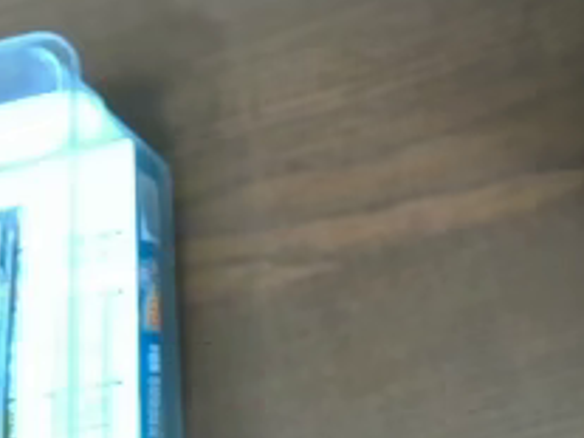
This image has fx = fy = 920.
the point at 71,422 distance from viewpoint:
39.2cm
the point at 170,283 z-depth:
42.7cm
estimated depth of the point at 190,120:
46.2cm
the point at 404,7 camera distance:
43.8cm
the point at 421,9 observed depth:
43.5cm
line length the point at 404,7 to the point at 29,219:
19.7cm
